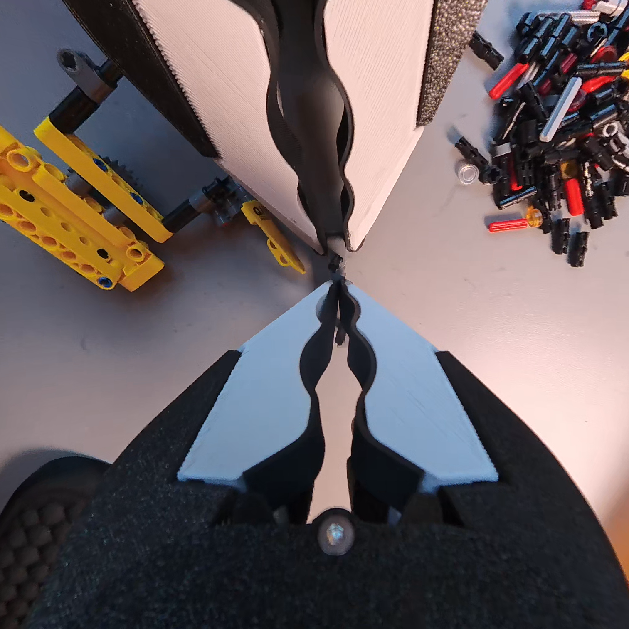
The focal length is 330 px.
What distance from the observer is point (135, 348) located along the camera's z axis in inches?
7.64

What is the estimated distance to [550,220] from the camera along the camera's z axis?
0.142 m

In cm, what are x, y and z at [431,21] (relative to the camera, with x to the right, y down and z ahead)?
(2.7, -6.7, 7.6)

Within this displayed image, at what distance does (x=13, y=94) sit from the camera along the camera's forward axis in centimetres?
16.2

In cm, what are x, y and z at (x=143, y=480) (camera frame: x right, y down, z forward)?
(-3.2, 3.1, 6.5)

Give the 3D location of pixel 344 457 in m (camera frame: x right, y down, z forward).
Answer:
(0.019, 0.086, 0.198)

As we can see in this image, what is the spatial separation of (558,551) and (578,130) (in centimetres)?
15.0

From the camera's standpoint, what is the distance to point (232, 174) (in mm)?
111

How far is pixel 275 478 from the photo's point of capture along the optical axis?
0.220 feet

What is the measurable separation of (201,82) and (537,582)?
12.1 cm

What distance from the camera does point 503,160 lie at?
138 millimetres

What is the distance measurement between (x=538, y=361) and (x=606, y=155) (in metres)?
0.097

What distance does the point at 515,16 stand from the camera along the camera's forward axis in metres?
0.127

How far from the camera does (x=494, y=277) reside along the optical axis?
0.157 metres

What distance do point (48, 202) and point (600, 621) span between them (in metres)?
0.204

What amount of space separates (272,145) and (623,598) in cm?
12.2

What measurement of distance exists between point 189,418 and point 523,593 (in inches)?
2.65

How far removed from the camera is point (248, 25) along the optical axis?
7.7 cm
